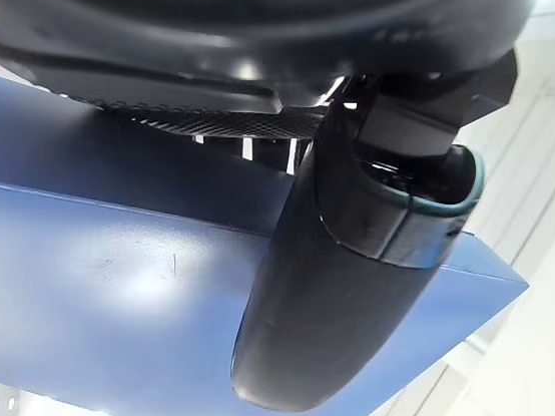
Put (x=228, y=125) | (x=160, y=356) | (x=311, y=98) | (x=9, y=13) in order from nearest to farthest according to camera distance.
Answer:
(x=9, y=13)
(x=311, y=98)
(x=228, y=125)
(x=160, y=356)

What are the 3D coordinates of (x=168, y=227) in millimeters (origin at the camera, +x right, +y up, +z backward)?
(-32, -5, -86)

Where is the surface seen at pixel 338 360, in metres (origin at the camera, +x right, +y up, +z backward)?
(0.014, -0.036, -0.069)

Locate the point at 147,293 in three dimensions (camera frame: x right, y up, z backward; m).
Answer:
(-0.046, -0.030, -0.105)

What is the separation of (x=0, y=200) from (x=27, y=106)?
0.117 ft

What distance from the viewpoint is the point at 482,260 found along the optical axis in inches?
5.17

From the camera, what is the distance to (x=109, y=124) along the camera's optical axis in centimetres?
10.3

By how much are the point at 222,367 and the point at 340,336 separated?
0.309ft

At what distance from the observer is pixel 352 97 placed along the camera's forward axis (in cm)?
6.0

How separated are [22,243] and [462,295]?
0.524ft

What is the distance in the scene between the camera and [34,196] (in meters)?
0.082

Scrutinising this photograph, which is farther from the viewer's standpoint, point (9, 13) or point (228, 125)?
point (228, 125)

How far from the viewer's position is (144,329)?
4.52 inches

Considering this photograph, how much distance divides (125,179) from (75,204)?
0.015m

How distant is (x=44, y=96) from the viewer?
104 mm

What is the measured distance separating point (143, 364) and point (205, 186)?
0.089 m

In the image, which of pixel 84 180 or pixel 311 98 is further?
pixel 84 180

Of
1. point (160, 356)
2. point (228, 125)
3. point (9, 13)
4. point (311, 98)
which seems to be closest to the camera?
point (9, 13)

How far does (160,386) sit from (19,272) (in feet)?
0.268

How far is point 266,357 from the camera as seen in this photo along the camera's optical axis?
0.232 feet

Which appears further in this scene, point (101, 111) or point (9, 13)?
point (101, 111)

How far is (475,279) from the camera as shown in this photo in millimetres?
119

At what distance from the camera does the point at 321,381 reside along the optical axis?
7.1 centimetres
